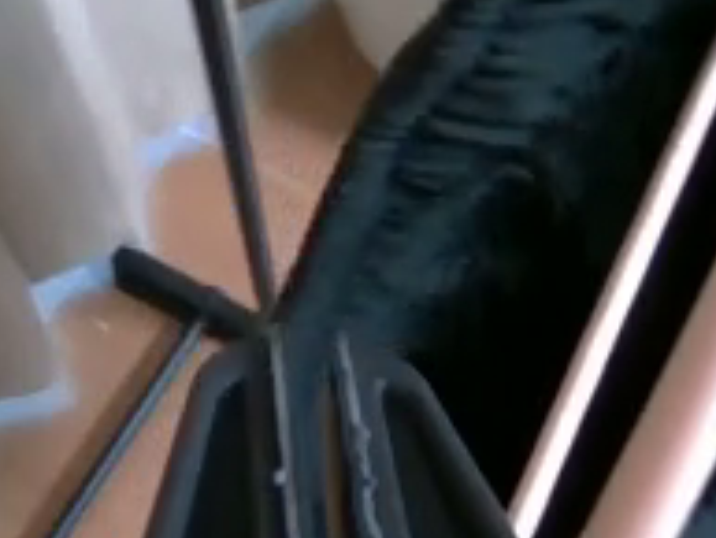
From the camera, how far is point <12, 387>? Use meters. That's 1.227 m.
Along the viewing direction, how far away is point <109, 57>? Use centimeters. 125.0 cm, roughly.
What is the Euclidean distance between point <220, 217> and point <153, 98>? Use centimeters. roughly 15.0 cm
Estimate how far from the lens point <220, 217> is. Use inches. Estimated at 54.5 in.
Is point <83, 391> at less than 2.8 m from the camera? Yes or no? Yes
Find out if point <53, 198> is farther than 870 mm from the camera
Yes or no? Yes
